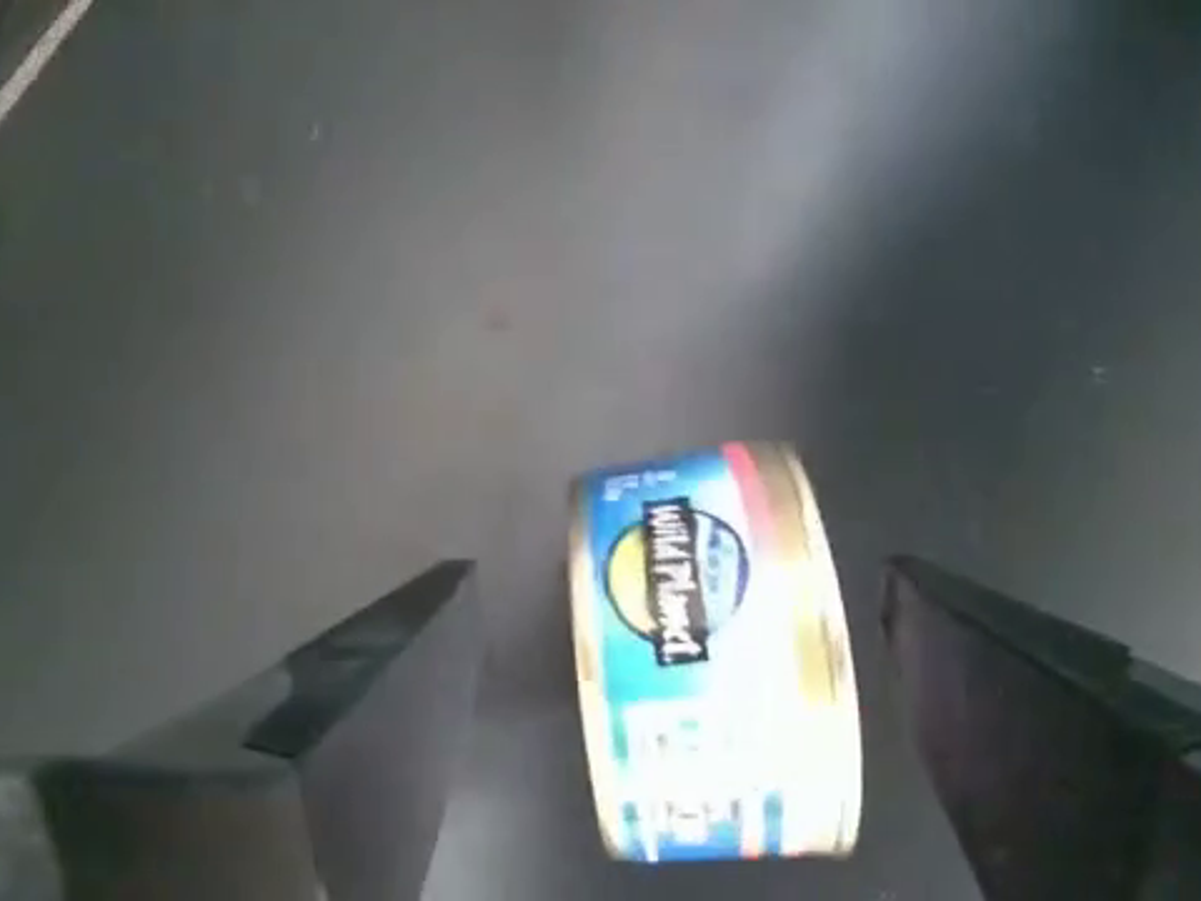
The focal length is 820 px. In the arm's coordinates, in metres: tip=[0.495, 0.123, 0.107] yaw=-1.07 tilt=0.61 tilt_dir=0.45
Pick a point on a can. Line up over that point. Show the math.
Can: at (711, 636)
Where the gripper would land: (679, 599)
Gap right in the image ≈ 0.005 m
Gap up in the image ≈ -0.006 m
Image right, in the arm's axes = (cos(yaw), sin(yaw)) = (cos(-1.07), sin(-1.07)) = (0.480, -0.877)
Image up, in the arm's axes = (-sin(yaw), cos(yaw)) = (0.877, 0.480)
Move = gap right * image right + gap up * image up = 0.005 * (0.480, -0.877) + (-0.006) * (0.877, 0.480) = (-0.003, -0.007) m
Goal = tip + move = (0.495, 0.123) + (-0.003, -0.007) = (0.492, 0.116) m
Length of the move = sqrt((-0.003)^2 + (-0.007)^2) = 0.008 m
Already lined up (within 0.02 m)? 0.008 < 0.02, so yes
